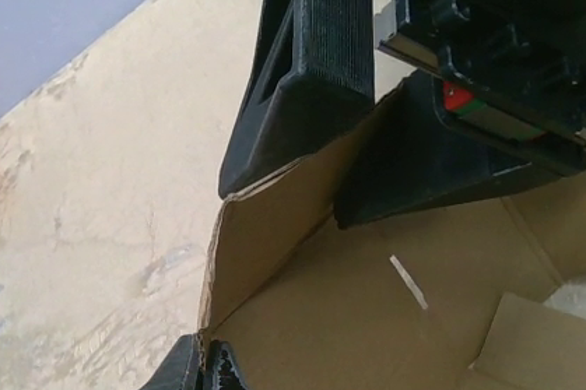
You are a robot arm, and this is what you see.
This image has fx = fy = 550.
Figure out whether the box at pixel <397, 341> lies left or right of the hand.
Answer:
Right
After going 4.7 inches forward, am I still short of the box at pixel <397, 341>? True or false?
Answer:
False
